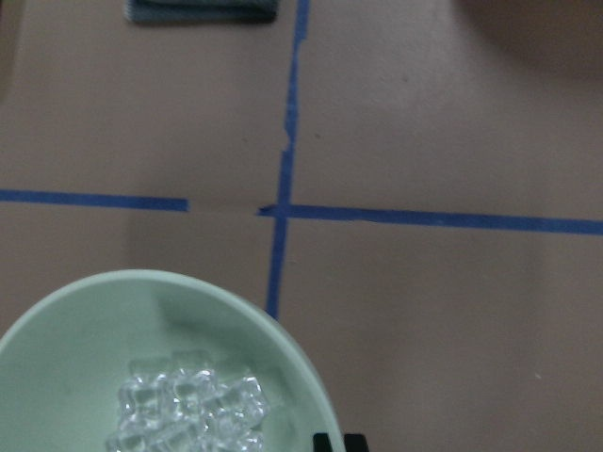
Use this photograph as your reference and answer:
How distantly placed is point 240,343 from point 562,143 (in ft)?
0.801

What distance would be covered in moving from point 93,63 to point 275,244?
0.192 metres

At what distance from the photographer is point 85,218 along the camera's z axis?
316 millimetres

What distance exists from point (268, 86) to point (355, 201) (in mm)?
103

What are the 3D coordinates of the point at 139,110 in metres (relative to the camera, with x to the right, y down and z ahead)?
(-0.119, -0.083, 0.317)

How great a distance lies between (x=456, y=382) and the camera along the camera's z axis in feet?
0.932

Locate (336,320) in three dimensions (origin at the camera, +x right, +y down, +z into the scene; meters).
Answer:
(0.023, 0.065, 0.294)

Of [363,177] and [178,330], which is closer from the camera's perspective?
[178,330]

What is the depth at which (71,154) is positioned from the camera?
12.61 inches

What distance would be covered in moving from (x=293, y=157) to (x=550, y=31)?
0.633 ft

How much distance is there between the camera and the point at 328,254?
0.976ft

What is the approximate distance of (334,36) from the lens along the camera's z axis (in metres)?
0.307

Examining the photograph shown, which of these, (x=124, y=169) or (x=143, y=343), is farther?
(x=124, y=169)

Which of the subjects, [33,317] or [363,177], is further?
[363,177]

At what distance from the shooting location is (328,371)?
0.960ft

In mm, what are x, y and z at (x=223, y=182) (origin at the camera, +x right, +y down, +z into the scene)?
(-56, -30, 307)

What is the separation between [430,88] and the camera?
29.8 cm

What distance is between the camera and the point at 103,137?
0.319 m

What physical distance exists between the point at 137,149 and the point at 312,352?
191mm

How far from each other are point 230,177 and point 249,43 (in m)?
0.098

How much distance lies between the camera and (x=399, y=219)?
0.966 feet
